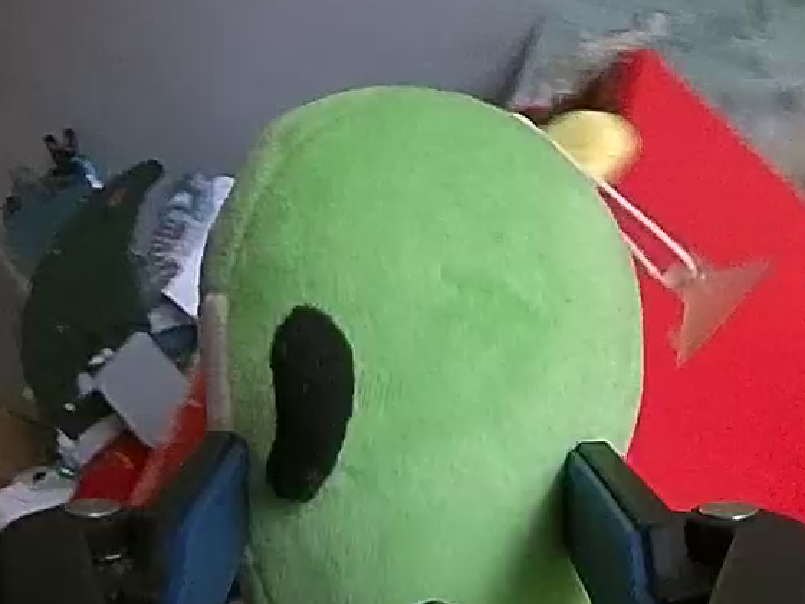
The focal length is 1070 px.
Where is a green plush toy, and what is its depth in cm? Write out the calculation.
Pixel: (429, 314)
Edges: (242, 437), (629, 432)
Size in pixels = √((629 - 242)² + (437 - 432)²) = 387 px
Physical size ≈ 5.4 cm
Distance = focal length × physical size / size in pixels = 1070 × 5.4 / 387 = 14.9 cm
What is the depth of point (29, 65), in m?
1.069
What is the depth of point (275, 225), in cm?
15.0
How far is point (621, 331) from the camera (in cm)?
15.4
